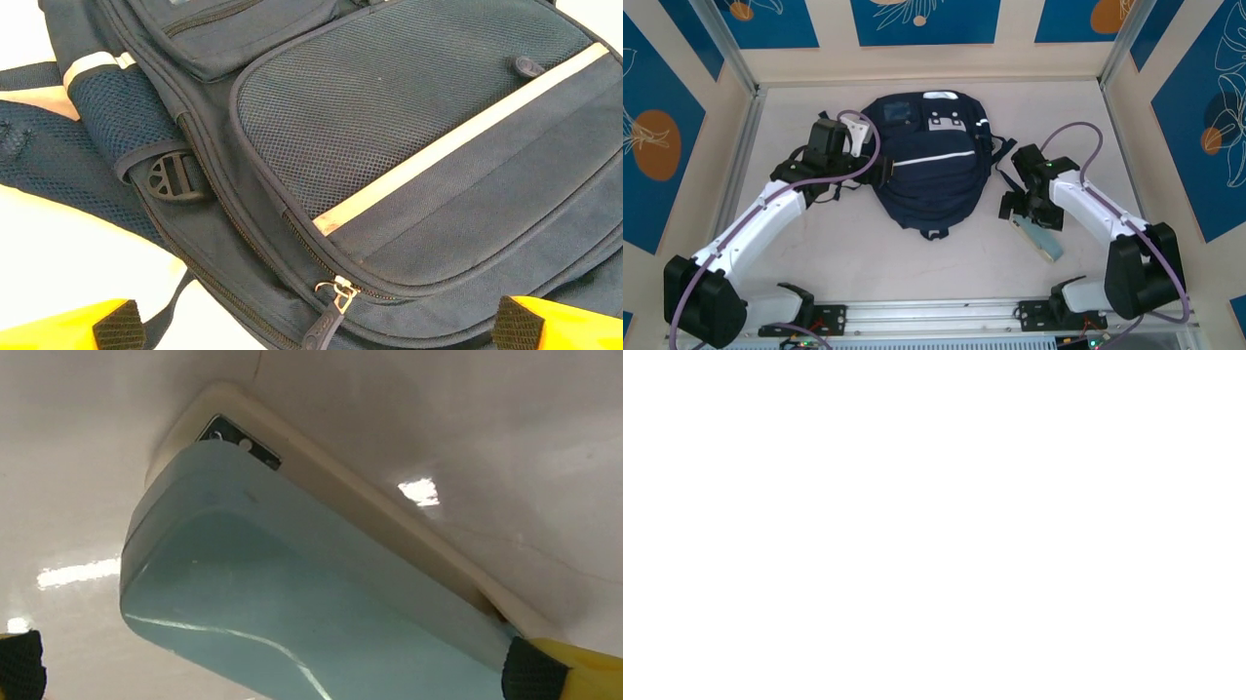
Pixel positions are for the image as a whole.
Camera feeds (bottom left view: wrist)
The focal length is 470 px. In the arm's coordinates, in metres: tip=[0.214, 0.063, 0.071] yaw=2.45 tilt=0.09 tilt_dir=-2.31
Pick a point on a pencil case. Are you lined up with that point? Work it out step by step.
Pencil case: pixel (306, 611)
Going straight down, the gripper lands at: (274, 659)
Error right in the picture ≈ 0.006 m
Error up in the picture ≈ 0.014 m
Picture right, in the arm's axes = (cos(yaw), sin(yaw)) = (cos(2.45), sin(2.45)) = (-0.770, 0.638)
Picture up, in the arm's axes = (-sin(yaw), cos(yaw)) = (-0.638, -0.770)
Move = error right · picture right + error up · picture up = 0.006 · (-0.770, 0.638) + 0.014 · (-0.638, -0.770) = (-0.014, -0.007) m
Target = tip + move = (0.214, 0.063) + (-0.014, -0.007) = (0.200, 0.056) m
Distance to move = √((-0.014)² + (-0.007)²) = 0.016 m
Lined up (within 0.02 m)? 0.016 < 0.02, so yes
